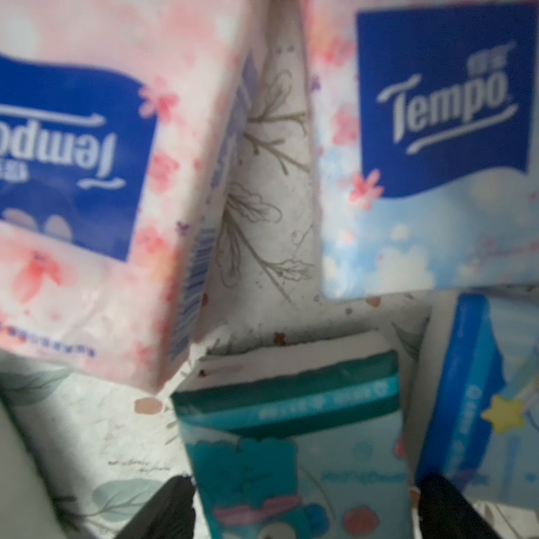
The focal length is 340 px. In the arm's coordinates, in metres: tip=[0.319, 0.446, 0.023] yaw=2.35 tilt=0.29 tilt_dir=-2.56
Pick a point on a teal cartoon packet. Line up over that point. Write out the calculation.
Teal cartoon packet: pixel (298, 528)
Going straight down, the gripper lands at: (312, 494)
Offset right in the image ≈ -0.004 m
Offset up in the image ≈ 0.004 m
Image right, in the arm's axes = (cos(yaw), sin(yaw)) = (cos(2.35), sin(2.35)) = (-0.703, 0.711)
Image up, in the arm's axes = (-sin(yaw), cos(yaw)) = (-0.711, -0.703)
Move = offset right × image right + offset up × image up = -0.004 × (-0.703, 0.711) + 0.004 × (-0.711, -0.703) = (0.000, -0.006) m
New position = tip + move = (0.319, 0.446) + (0.000, -0.006) = (0.319, 0.440) m
Length of the move = √(0.000² + (-0.006)²) = 0.006 m
Lined up to begin with (within 0.02 m)? 0.006 < 0.02, so yes
